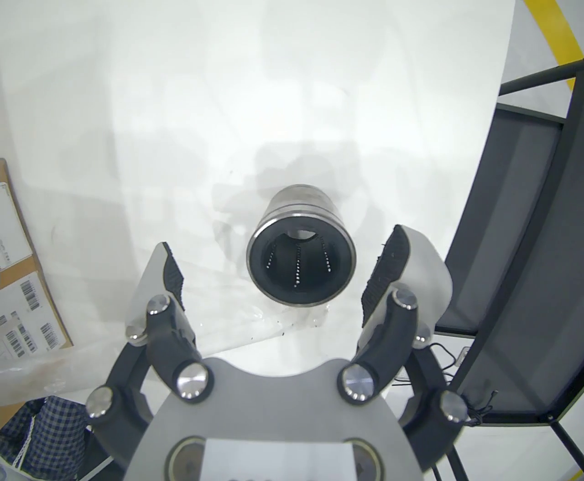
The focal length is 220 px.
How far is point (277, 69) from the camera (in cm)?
12.9
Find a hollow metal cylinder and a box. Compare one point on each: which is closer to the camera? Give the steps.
Hollow metal cylinder: at (293, 222), depth ≈ 9.4 cm
Box: at (45, 330), depth ≈ 21.5 cm
Comparison: 9.4 < 21.5
Closer: hollow metal cylinder
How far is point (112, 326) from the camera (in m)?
0.230
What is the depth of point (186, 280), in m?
0.194
